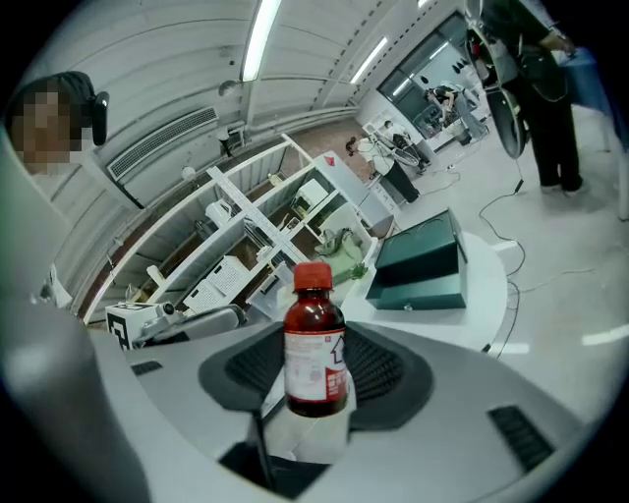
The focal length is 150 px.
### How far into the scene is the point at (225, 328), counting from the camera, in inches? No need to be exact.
5 in

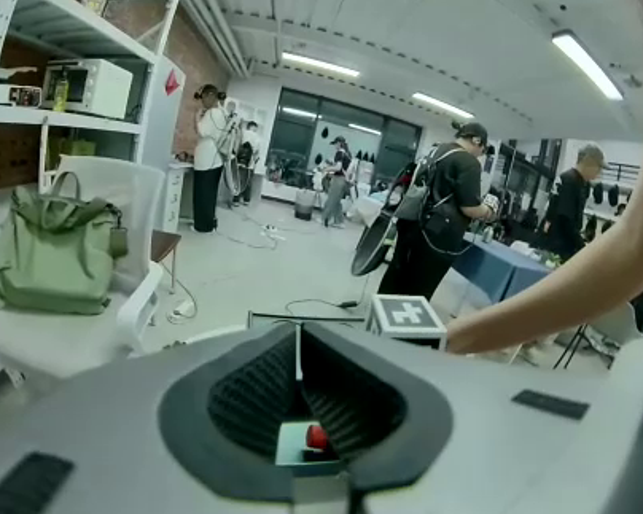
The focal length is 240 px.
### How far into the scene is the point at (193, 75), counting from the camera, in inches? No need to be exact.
92 in

